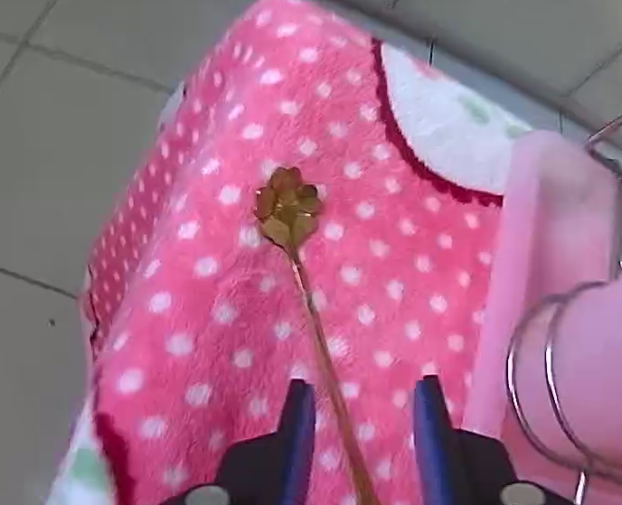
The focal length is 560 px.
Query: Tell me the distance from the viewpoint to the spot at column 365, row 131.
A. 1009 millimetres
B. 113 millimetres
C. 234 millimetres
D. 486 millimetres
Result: C
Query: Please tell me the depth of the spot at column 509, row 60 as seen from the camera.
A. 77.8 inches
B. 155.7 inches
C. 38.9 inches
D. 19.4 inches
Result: C
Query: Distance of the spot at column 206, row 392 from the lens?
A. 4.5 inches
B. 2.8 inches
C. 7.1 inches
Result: C
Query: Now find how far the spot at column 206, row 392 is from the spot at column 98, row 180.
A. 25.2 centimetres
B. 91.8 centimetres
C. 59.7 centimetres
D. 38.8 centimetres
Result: C
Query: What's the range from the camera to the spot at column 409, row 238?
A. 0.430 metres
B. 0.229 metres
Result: B
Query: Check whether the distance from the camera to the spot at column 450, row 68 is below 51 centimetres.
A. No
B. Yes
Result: A
